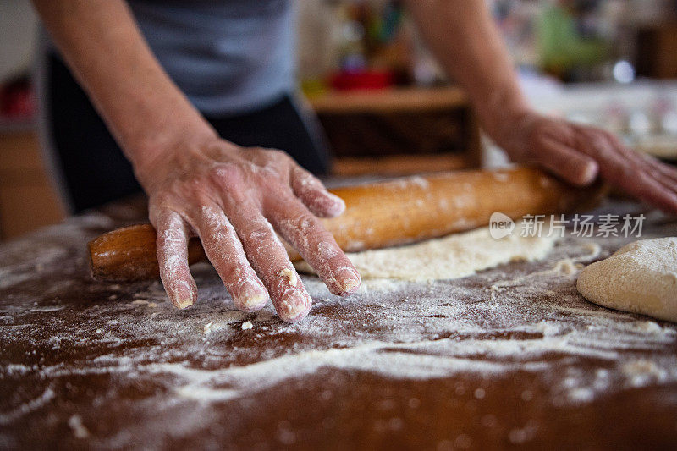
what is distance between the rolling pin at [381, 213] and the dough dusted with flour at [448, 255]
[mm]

60 mm

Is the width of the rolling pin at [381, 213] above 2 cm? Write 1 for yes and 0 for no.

1

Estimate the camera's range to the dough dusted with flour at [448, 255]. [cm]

51.4 cm

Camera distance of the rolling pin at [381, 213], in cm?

52.1 cm

